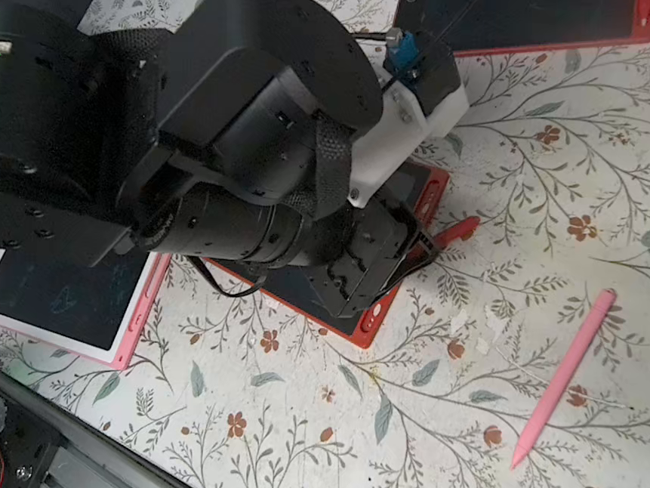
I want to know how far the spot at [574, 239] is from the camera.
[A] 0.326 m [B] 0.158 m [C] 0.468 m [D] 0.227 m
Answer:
A
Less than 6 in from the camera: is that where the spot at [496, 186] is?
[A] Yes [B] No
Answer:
B
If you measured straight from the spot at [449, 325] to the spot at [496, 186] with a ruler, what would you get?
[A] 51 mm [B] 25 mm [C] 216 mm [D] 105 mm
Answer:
D
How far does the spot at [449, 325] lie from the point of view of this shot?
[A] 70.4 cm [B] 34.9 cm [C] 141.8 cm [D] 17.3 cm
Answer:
B
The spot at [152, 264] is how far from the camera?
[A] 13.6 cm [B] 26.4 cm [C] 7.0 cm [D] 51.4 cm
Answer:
D
